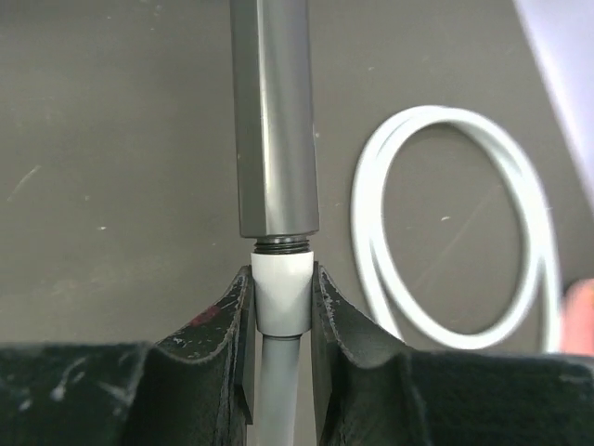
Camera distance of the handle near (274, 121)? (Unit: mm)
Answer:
Maybe 122 millimeters.
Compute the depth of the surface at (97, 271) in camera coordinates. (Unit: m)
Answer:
The camera is 0.222 meters from the surface at (97, 271).
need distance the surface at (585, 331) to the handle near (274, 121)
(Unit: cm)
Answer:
Somewhere around 46.0 centimeters.
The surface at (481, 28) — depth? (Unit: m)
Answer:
I'd say 0.473 meters.
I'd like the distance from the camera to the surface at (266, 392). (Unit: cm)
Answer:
12.8 centimeters, roughly.
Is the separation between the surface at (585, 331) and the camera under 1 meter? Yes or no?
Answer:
Yes
